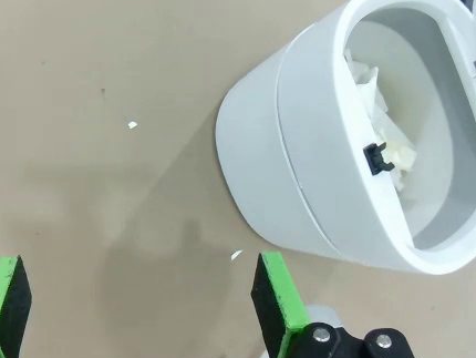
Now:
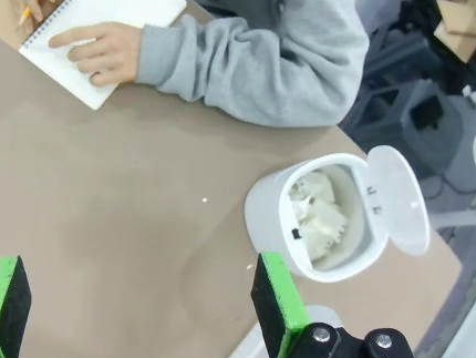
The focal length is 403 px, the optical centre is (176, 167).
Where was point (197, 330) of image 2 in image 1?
out of view
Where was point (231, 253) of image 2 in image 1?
[194, 234]
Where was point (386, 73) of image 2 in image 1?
hidden
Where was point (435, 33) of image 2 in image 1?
out of view
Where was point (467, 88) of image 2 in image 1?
hidden
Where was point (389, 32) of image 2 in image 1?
out of view
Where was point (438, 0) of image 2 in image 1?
out of view
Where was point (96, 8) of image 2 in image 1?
out of view
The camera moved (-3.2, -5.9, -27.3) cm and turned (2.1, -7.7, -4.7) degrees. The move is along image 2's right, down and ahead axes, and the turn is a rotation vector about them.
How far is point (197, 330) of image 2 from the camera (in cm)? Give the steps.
Match in image 1: out of view, so can't triangulate
Depth ≈ 50.7 cm
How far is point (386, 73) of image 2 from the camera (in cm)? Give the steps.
Match in image 1: hidden, so can't triangulate
Depth ≈ 139.3 cm
